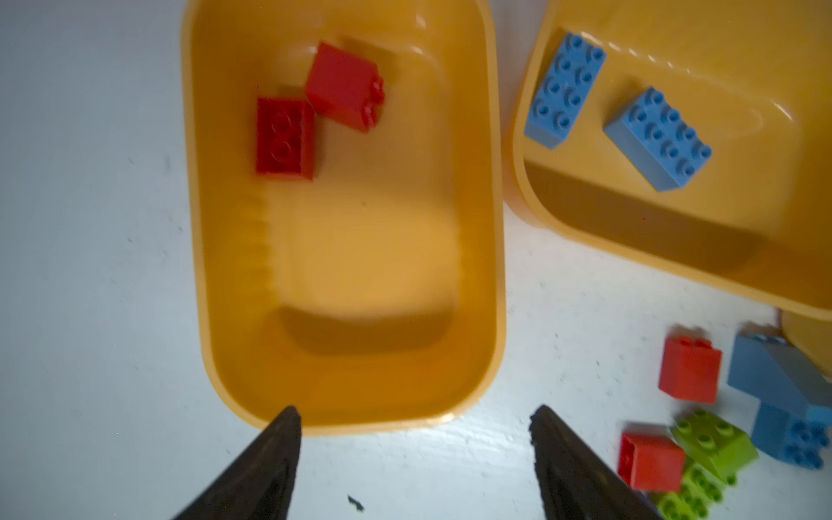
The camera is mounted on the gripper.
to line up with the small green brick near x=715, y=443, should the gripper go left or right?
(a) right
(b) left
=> a
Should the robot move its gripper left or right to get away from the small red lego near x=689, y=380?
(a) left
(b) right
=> a
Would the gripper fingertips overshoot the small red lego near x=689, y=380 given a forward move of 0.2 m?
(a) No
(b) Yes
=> b
